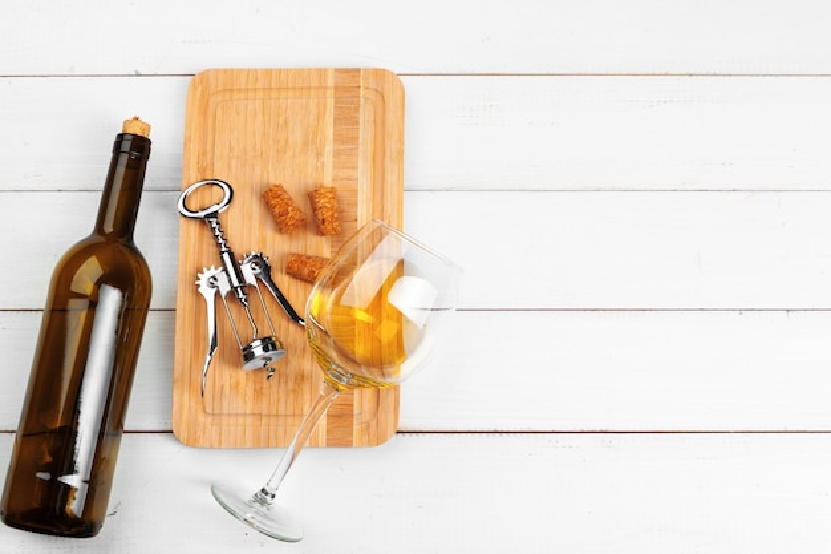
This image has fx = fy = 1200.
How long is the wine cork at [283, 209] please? Roughly 1.5 in.
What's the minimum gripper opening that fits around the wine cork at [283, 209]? Roughly 0.7 in.
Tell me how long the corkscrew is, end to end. Roughly 6.2 in.
